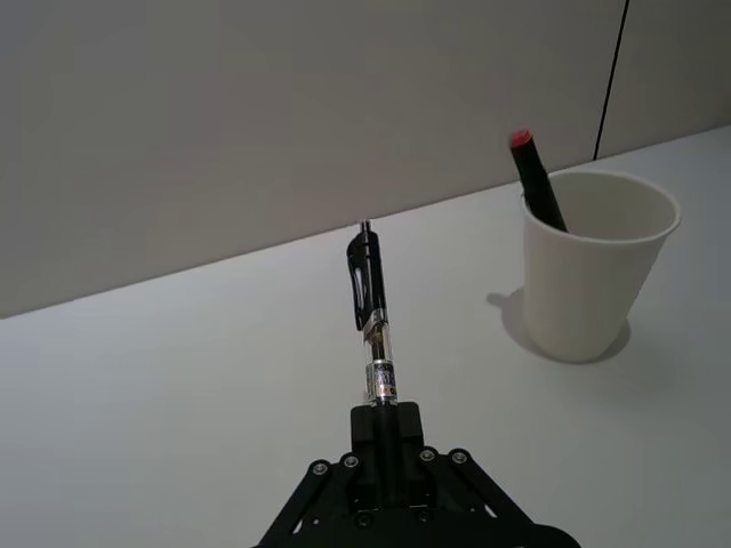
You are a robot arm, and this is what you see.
foreground pick, the surface at (610, 405) vs the pen holder near (591, 265): pen holder near (591, 265)
foreground pick, the surface at (268, 339) vs the surface at (166, 510): surface at (166, 510)
foreground pick, the surface at (237, 510) vs the surface at (170, 263): surface at (237, 510)
foreground pick, the surface at (74, 383) vs the surface at (103, 249): surface at (74, 383)
spatial distance the pen holder near (591, 265) to the surface at (74, 383) (inches): 14.7
